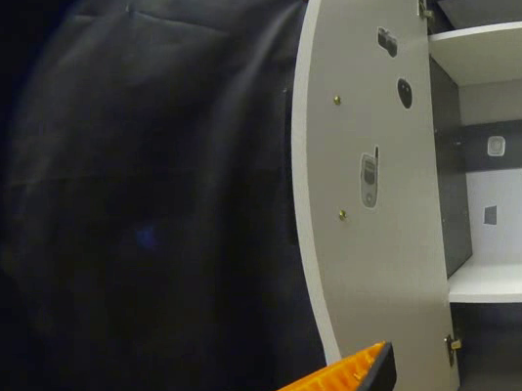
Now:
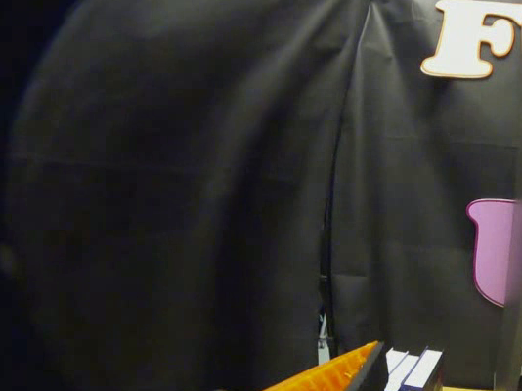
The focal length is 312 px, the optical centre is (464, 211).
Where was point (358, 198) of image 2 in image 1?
hidden
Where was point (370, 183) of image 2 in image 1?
hidden
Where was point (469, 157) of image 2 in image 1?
hidden
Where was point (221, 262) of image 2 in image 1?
[224, 236]
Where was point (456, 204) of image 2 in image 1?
hidden
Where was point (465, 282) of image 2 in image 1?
hidden
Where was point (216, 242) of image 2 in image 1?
[219, 221]
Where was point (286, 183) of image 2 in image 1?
[271, 170]
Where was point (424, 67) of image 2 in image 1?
hidden
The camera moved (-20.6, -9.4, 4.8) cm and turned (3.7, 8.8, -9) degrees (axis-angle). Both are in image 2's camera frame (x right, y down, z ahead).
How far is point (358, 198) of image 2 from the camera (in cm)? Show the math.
In image 1: hidden, so can't triangulate
Estimated depth ≈ 68.0 cm
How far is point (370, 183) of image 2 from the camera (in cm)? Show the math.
In image 1: hidden, so can't triangulate
Estimated depth ≈ 70.1 cm
